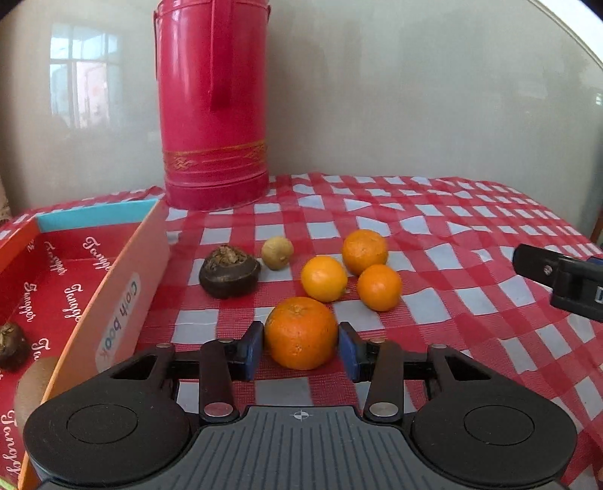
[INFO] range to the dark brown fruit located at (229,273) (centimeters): 19.6
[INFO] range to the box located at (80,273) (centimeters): 21.2
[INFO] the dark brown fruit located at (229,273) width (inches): 1.7
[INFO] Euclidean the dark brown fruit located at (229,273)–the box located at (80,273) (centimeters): 16.5
